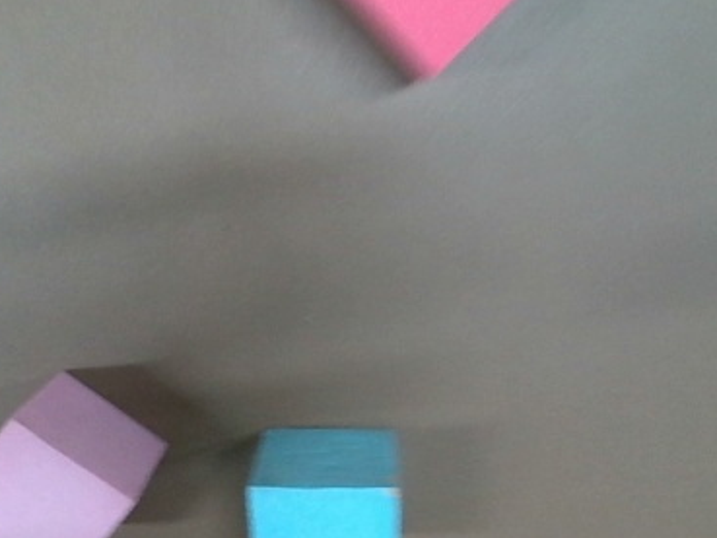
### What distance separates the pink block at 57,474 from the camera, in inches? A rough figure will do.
Estimated at 12 in.

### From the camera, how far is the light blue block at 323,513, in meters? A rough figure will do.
0.30 m or so.

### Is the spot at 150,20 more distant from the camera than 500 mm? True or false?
false

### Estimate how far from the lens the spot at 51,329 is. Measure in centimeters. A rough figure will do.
The depth is 34 cm.

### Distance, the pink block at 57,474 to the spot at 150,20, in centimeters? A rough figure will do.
19 cm or so.

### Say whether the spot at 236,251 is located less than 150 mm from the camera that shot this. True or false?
false

